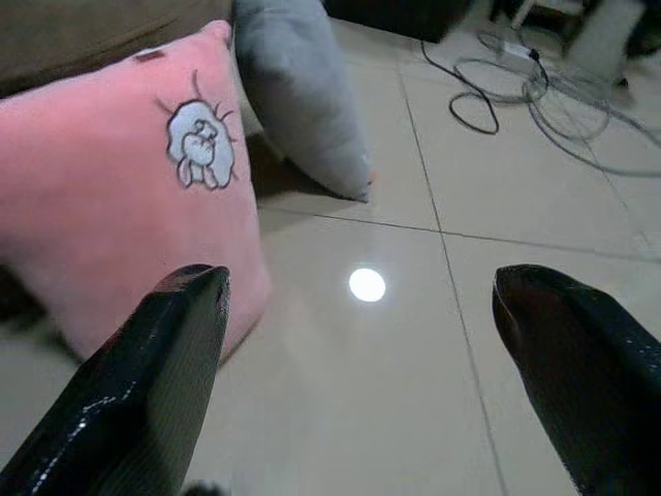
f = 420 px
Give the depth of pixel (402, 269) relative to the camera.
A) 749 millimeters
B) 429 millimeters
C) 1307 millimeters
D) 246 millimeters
A
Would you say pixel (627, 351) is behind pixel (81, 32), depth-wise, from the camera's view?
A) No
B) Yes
A
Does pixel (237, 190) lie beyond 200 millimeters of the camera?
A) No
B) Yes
B
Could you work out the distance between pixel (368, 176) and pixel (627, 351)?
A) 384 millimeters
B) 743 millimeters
B
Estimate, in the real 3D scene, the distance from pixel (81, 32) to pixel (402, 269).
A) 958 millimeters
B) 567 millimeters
B
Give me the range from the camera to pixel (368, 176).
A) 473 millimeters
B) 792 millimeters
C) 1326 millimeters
B
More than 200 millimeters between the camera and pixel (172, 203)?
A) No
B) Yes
B
